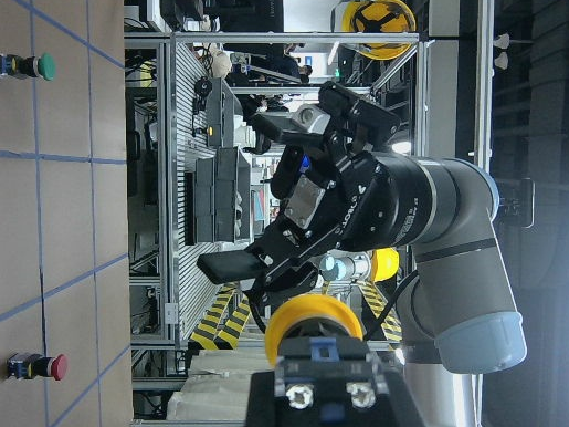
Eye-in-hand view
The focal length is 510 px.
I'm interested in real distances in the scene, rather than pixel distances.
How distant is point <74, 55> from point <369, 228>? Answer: approximately 873 millimeters
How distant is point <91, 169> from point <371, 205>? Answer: approximately 895 millimeters
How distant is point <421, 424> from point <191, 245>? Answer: approximately 2097 millimeters
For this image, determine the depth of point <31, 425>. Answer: approximately 838 millimeters
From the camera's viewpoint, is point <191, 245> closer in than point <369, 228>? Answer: no
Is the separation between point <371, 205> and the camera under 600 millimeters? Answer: yes
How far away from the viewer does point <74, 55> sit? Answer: approximately 1001 millimeters
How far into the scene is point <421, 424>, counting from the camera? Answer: approximately 113 millimeters
